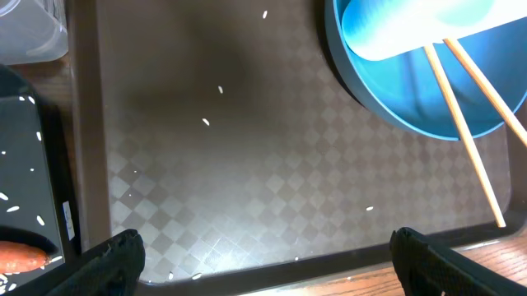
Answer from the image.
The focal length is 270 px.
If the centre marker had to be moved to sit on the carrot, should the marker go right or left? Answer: left
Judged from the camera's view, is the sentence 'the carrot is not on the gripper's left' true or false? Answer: false
